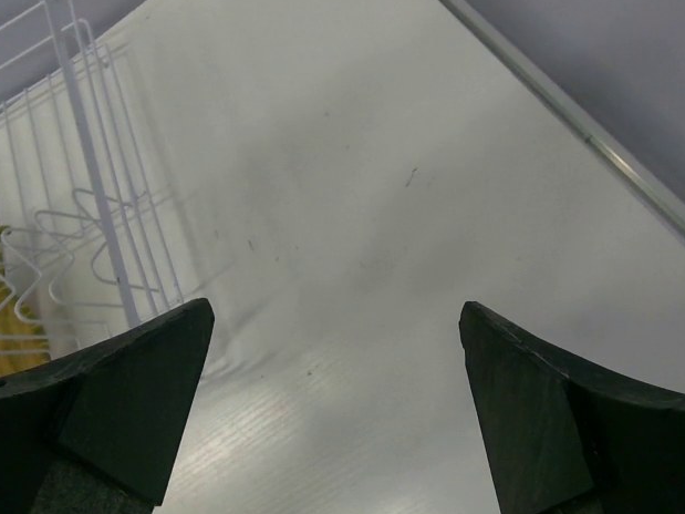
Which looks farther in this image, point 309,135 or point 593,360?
point 309,135

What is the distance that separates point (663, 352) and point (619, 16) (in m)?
0.232

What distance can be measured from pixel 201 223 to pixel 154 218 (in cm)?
5.0

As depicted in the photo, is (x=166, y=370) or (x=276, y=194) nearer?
(x=166, y=370)

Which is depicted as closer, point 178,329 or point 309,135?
point 178,329

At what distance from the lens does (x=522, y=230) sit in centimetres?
33.0

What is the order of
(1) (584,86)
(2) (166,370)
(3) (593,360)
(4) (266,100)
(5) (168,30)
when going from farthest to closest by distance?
(5) (168,30) > (4) (266,100) > (1) (584,86) > (3) (593,360) > (2) (166,370)

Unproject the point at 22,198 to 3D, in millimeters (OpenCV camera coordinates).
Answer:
(-333, -61, 453)

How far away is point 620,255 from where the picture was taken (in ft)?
1.017

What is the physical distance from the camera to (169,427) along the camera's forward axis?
0.389 ft

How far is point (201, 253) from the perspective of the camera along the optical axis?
0.391m

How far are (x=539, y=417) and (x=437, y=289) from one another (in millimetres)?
252

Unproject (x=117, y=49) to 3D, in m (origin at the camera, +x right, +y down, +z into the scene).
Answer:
(-0.244, -0.225, 0.471)

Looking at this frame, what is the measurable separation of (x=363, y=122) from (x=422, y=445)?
0.268 metres

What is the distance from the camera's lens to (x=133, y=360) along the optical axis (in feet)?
0.326

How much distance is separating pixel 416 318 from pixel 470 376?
0.199 m

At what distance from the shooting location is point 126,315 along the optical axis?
0.364m

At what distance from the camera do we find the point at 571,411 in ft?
0.241

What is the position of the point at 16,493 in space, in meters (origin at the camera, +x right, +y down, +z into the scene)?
(-0.051, 0.037, 0.068)

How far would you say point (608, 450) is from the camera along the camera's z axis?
63mm

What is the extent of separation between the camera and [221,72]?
43.1 centimetres

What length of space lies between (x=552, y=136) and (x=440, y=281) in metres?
0.147

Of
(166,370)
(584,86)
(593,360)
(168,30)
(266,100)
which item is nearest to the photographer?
(166,370)
